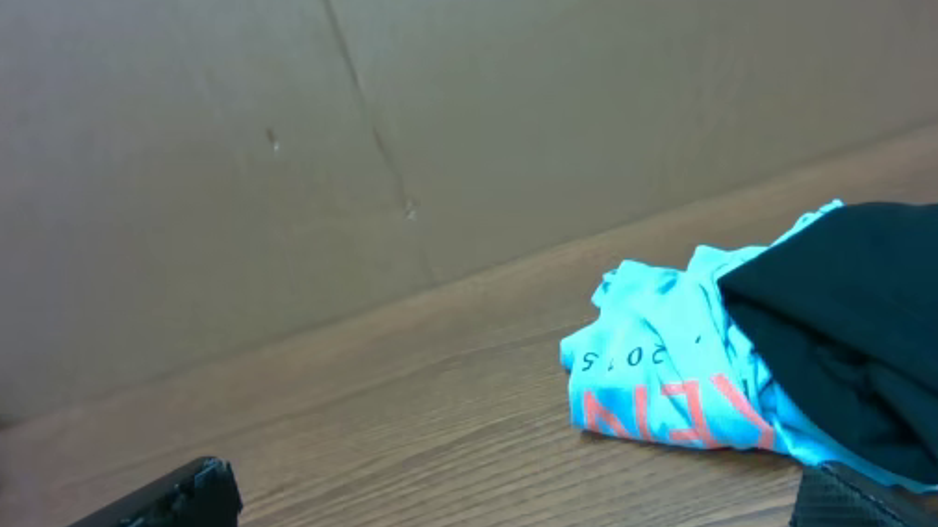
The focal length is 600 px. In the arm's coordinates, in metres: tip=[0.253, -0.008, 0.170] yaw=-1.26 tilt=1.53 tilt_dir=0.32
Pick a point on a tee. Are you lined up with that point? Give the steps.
Tee: pixel (670, 375)
Where the gripper would land, going straight down: below the image
Offset right in the image ≈ 0.039 m
Offset up in the image ≈ 0.203 m
Image right, in the arm's axes = (cos(yaw), sin(yaw)) = (cos(-1.26), sin(-1.26)) = (0.306, -0.952)
Image up, in the arm's axes = (-sin(yaw), cos(yaw)) = (0.952, 0.306)
Move = offset right × image right + offset up × image up = 0.039 × (0.306, -0.952) + 0.203 × (0.952, 0.306) = (0.205, 0.025) m
New position = tip + move = (0.253, -0.008) + (0.205, 0.025) = (0.458, 0.017) m
Length of the move = √(0.205² + 0.025²) = 0.207 m
Lined up (within 0.02 m)? 0.207 ≥ 0.02, so no
